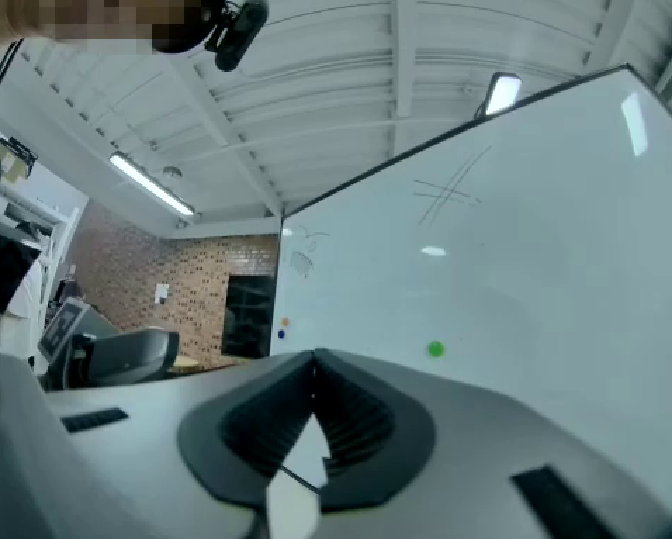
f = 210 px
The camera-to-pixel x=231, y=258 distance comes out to 105 inches.
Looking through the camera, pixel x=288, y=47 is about 35 inches away.
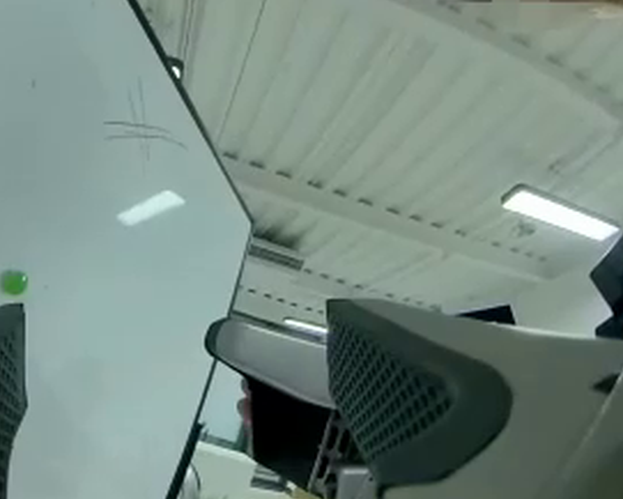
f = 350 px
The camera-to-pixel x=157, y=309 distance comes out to 24 inches.
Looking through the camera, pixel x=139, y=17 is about 17 inches away.
